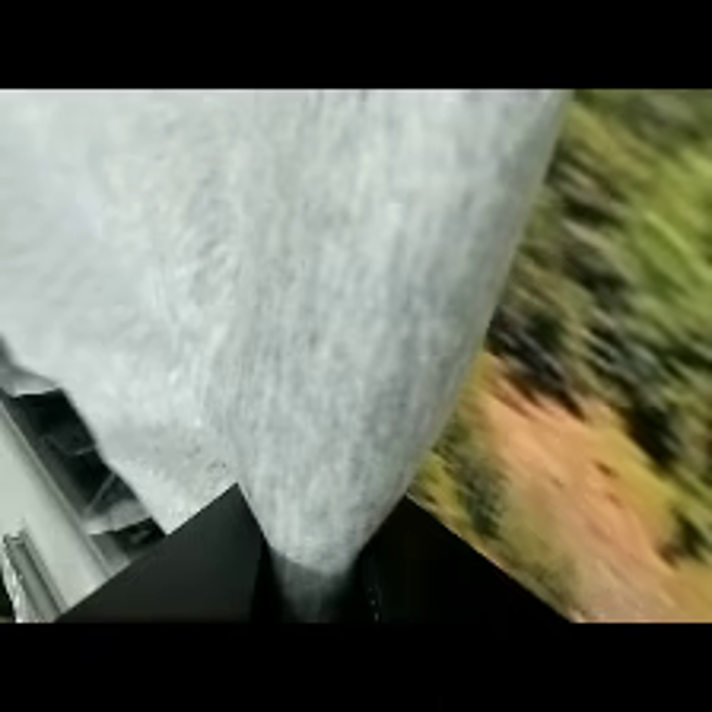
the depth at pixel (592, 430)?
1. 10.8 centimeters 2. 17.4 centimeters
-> 1
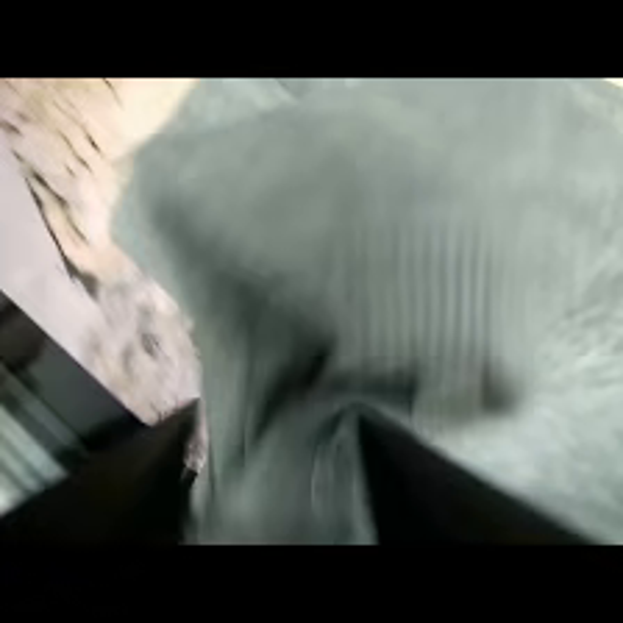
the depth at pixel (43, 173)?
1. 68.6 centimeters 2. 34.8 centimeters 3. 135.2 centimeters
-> 2
